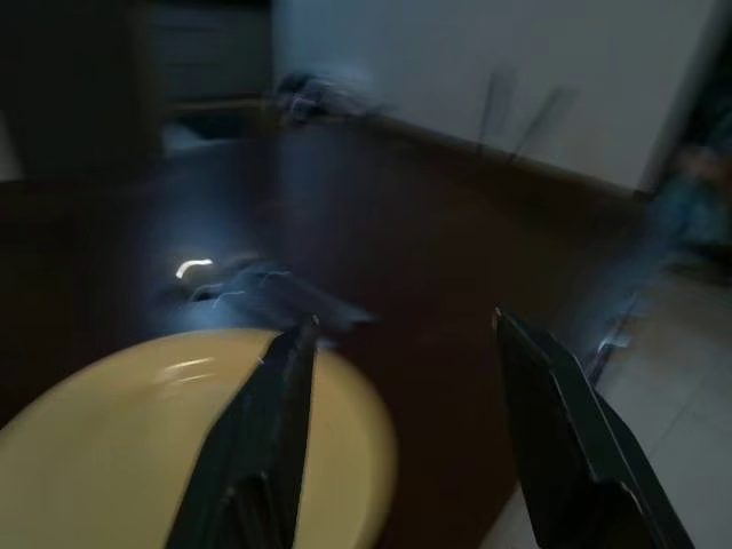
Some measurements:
Operator: Tell me which of the point at (380, 444) and the point at (272, 477) sits nearer to the lens.
(A) the point at (272, 477) (B) the point at (380, 444)
Robot: A
Operator: At what distance from the camera does the point at (614, 310) appear?
(A) 44.1 centimeters (B) 25.2 centimeters
Robot: A
Operator: Looking at this photo, what's the depth of the point at (86, 391)?
(A) 27.8 centimeters (B) 19.7 centimeters
Robot: A
Operator: How big is the depth gap between the point at (337, 388) and the point at (275, 415)?
(A) 13.4 centimeters (B) 21.1 centimeters (C) 33.2 centimeters
Robot: B
Operator: If you measured straight from the point at (275, 415) to the point at (86, 391) with a ruler, what would you get?
(A) 82.2 centimeters (B) 25.8 centimeters (C) 14.5 centimeters (D) 46.1 centimeters
Robot: B
Operator: Let me check the distance from the point at (272, 477) to the point at (614, 310).
(A) 93.9 centimeters (B) 44.5 centimeters
Robot: B
Operator: What is the Euclidean distance between the point at (380, 444) and the point at (197, 281)?
(A) 24.1 centimeters (B) 42.3 centimeters
Robot: A
